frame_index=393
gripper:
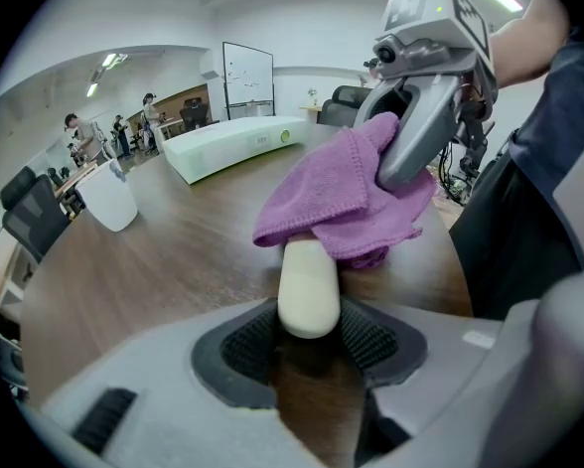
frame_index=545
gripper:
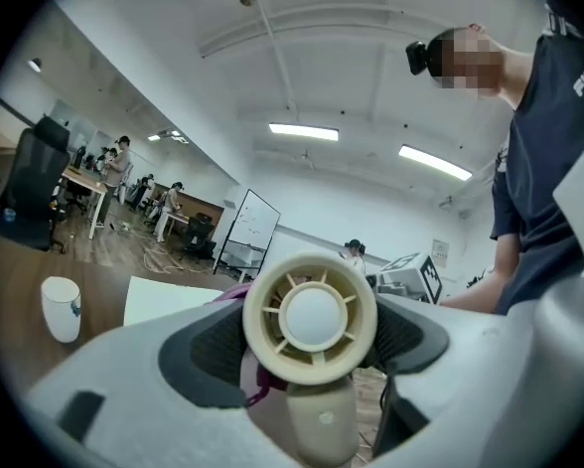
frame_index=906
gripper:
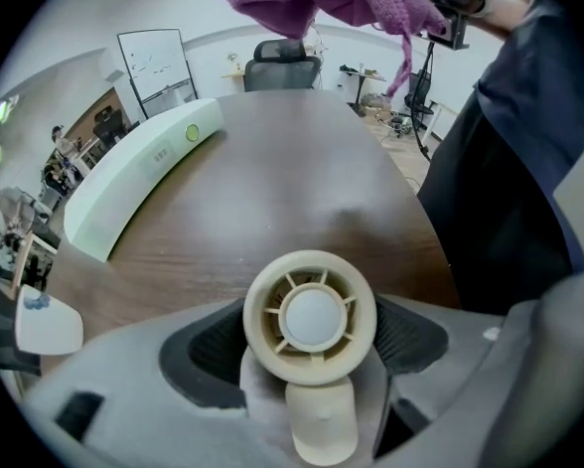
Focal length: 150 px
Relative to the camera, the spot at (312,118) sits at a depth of 27.3 centimetres.
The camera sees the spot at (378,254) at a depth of 12.5 centimetres.
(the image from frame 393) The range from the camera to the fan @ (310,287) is 9.1 centimetres.
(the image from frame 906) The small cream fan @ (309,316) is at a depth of 6.6 centimetres.
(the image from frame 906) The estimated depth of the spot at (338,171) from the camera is 18.2 centimetres.
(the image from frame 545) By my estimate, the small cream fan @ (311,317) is 8.4 centimetres from the camera.
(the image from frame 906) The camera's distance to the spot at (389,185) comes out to 16.9 centimetres.
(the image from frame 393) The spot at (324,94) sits 199.2 centimetres from the camera.
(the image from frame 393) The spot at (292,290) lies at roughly 9.2 centimetres from the camera.
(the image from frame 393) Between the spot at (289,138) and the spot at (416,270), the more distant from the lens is the spot at (289,138).
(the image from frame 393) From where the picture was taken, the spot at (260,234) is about 11.0 centimetres away.
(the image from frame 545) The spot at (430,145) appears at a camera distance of 169.4 centimetres.
